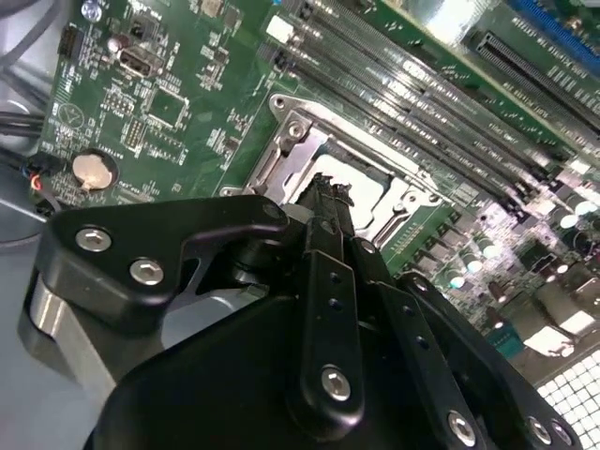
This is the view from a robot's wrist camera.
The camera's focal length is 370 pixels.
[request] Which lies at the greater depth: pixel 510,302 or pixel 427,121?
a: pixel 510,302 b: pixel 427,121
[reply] a
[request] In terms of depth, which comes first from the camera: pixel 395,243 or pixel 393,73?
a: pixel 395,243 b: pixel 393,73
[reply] b
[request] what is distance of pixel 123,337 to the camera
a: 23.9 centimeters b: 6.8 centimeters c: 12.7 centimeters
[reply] b
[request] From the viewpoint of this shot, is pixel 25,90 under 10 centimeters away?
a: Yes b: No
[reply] b
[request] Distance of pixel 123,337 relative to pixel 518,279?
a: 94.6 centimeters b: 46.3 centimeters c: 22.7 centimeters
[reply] c
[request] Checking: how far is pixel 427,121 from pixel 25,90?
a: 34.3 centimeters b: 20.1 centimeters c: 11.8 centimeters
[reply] b
